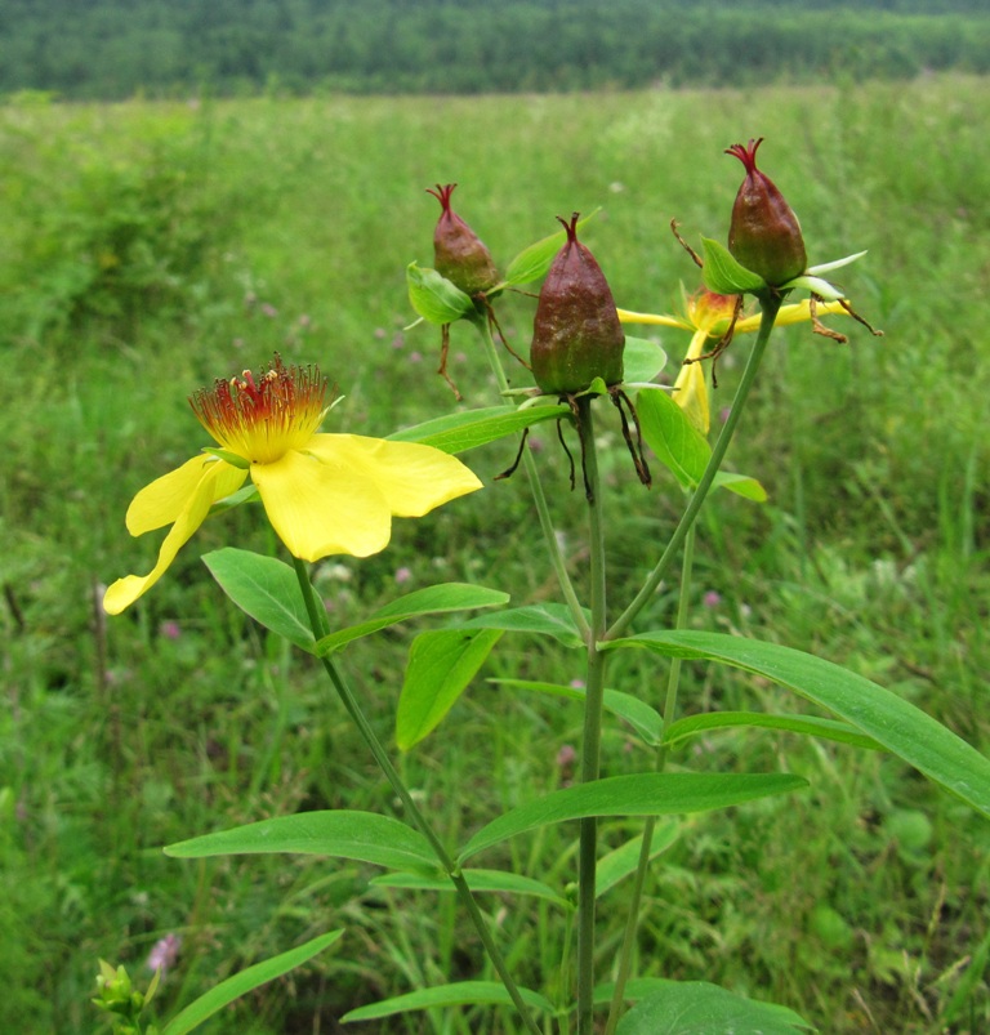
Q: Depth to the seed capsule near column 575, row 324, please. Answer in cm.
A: Somewhere near 21.0 cm.
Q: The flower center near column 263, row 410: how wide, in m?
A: I'd say 0.020 m.
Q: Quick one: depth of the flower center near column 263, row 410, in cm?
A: 23.0 cm.
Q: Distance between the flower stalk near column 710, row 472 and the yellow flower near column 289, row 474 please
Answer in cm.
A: Straight line: 6.3 cm.
